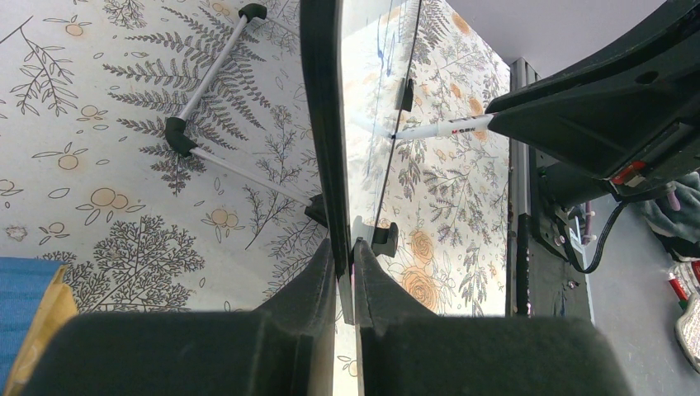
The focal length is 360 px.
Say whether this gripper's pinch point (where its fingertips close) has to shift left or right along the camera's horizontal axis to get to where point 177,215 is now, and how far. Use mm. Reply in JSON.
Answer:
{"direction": "left", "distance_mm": 98}

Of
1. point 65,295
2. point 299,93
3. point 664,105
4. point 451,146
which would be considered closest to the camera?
point 65,295

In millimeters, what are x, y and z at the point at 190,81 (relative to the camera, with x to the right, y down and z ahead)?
(-111, -83, 243)

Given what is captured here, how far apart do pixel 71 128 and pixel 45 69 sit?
0.123 ft

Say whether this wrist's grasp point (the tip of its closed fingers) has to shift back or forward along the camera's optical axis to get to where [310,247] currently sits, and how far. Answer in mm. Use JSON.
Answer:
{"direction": "forward", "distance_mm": 97}

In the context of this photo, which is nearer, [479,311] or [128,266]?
[128,266]

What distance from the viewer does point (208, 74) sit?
0.822 feet

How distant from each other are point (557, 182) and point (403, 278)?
30.7 cm

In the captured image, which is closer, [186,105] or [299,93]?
[186,105]

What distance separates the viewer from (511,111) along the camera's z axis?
0.224 m

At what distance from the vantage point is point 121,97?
21.2cm

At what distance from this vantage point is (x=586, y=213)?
53.1cm

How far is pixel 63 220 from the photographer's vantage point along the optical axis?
0.565 feet

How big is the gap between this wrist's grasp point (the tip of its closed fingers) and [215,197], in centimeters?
11.2

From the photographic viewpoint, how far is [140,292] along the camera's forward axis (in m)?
0.178

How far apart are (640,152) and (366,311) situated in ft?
0.737

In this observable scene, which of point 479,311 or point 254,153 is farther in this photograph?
point 479,311

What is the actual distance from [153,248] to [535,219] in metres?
0.417

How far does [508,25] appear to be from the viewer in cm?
62.3

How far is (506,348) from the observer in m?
0.032

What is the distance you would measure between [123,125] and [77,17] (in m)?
0.077

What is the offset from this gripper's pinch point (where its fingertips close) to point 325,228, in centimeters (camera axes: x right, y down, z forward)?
(-1.7, 0.0, 11.2)

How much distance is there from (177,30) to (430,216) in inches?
10.10

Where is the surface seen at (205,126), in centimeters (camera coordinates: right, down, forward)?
(-9.8, -5.0, 23.6)

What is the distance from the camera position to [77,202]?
17.8 centimetres

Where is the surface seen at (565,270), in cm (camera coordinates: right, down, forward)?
(26.6, 8.5, 43.8)

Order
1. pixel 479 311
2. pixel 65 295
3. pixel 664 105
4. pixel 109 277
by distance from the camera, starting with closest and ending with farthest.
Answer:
1. pixel 65 295
2. pixel 109 277
3. pixel 664 105
4. pixel 479 311
